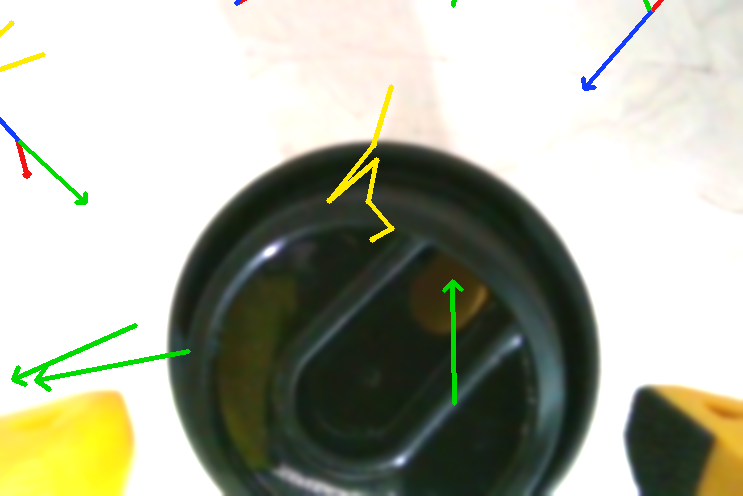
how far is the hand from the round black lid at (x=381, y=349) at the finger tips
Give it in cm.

The gap is 1.8 centimeters.

